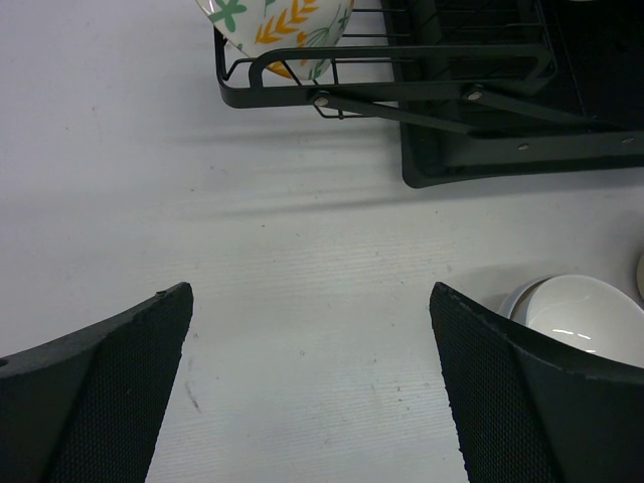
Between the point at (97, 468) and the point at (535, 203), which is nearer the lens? point at (97, 468)
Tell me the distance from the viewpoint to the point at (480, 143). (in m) 0.302
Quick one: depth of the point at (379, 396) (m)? 0.345
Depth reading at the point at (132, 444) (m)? 0.103
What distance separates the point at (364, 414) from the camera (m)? 0.340
